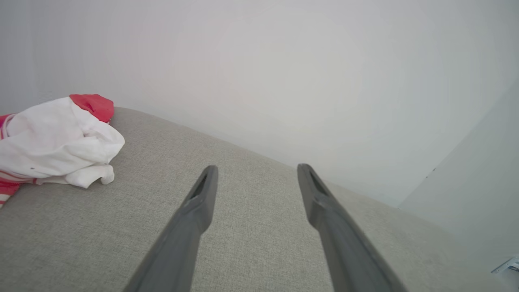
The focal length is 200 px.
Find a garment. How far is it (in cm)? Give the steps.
Position in the image: (60, 142)
Opposite edges: (46, 102), (64, 183)
Span in the image = √((64 - 46)² + (183 - 102)²) = 83 px
Actual span ≈ 9.8 cm
Distance = focal length · actual span / span in the image = 200 · 9.8 / 83 = 23.6 cm
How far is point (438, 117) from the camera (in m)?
0.61
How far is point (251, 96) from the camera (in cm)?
58.0
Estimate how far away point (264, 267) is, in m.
0.23
